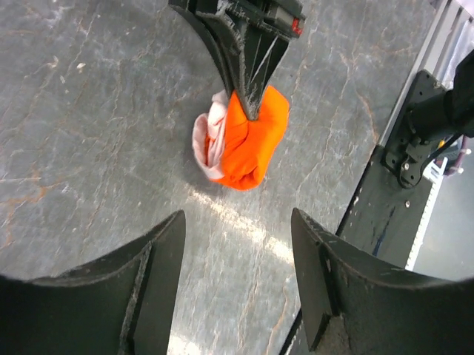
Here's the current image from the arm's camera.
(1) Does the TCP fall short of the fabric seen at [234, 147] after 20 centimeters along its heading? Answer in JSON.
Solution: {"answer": false}
